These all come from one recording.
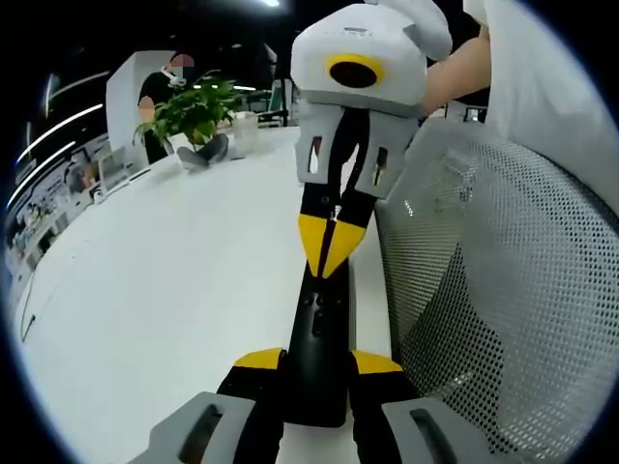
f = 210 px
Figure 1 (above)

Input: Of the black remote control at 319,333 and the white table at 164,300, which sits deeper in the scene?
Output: white table
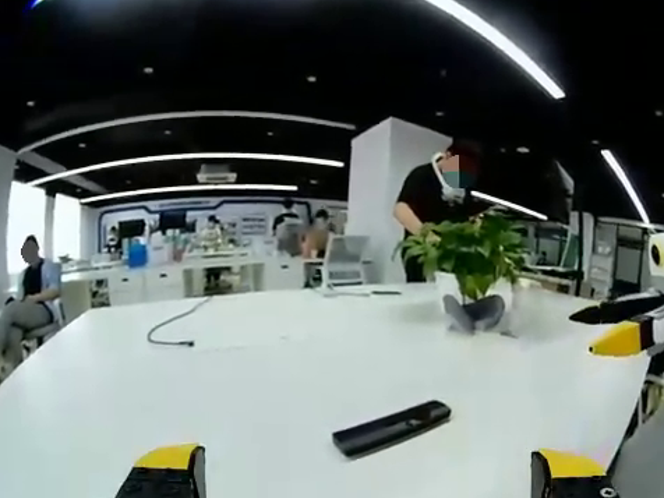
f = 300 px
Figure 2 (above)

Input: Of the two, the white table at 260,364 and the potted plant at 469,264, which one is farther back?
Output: potted plant
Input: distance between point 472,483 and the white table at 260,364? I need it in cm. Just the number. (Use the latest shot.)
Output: 38.6
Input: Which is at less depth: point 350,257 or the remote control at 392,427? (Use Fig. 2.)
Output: remote control at 392,427
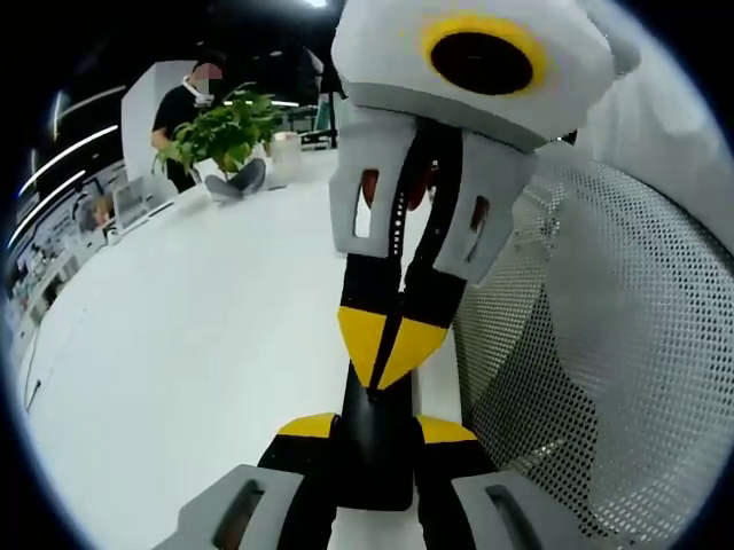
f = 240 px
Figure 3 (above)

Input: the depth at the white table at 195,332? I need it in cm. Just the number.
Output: 17.2
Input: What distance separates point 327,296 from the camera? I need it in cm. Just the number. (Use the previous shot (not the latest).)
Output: 107.0
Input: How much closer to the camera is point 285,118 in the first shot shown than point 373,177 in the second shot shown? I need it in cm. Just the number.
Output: 191.6
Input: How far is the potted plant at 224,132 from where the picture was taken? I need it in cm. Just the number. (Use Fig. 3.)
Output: 39.9
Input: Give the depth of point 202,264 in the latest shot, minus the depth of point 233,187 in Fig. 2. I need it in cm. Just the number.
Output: -515.1
